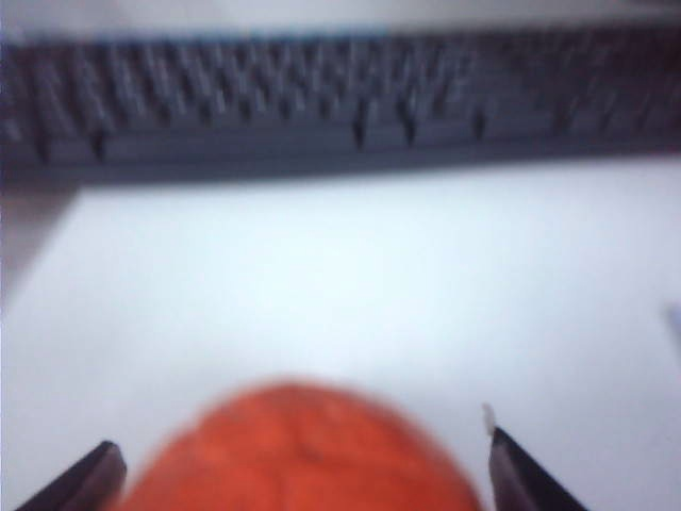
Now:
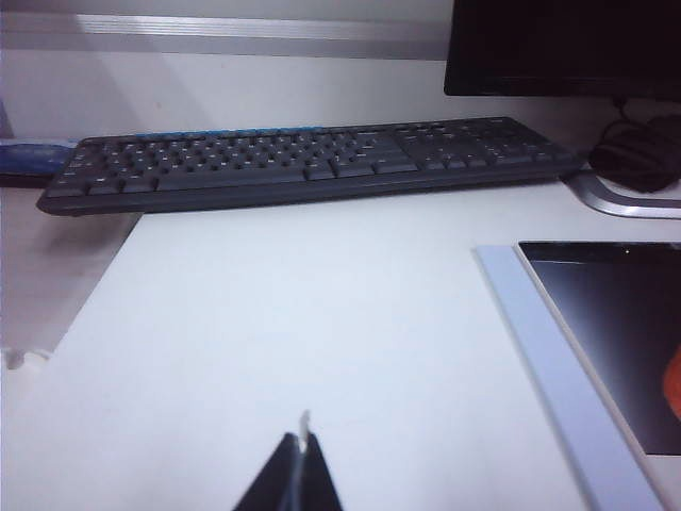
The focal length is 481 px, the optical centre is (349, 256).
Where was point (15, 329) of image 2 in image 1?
out of view
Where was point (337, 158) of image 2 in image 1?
[413, 99]
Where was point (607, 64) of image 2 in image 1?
out of view
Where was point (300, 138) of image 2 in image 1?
[351, 54]
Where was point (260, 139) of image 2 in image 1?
[286, 53]
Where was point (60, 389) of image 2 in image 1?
out of view
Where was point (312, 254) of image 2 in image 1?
[366, 311]
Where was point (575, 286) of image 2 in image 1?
out of view
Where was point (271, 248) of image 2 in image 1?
[294, 291]
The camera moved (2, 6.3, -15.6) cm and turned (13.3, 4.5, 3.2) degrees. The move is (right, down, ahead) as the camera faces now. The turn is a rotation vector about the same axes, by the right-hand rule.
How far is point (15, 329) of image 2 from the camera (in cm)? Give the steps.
Match in image 1: out of view, so can't triangulate
Depth by eye ≈ 33.6 cm
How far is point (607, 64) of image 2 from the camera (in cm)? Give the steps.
Match in image 1: out of view, so can't triangulate
Depth by eye ≈ 37.3 cm
